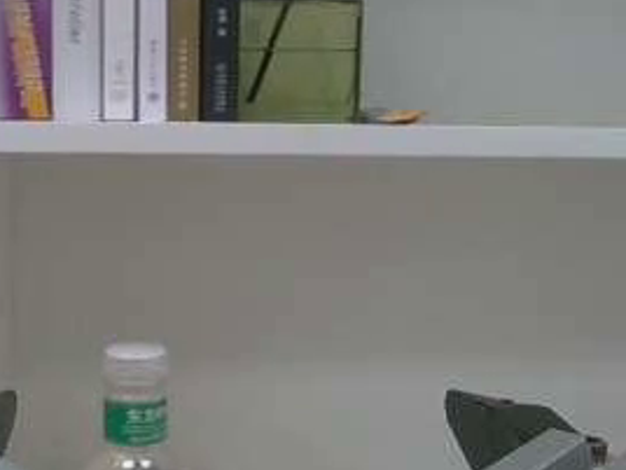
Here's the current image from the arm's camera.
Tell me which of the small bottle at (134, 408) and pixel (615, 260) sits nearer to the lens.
The small bottle at (134, 408).

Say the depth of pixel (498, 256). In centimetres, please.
83 cm.

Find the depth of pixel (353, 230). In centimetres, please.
80 cm.

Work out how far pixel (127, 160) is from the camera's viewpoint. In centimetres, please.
75 cm.

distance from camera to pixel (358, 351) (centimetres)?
81 cm.

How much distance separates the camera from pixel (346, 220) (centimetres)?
79 cm.

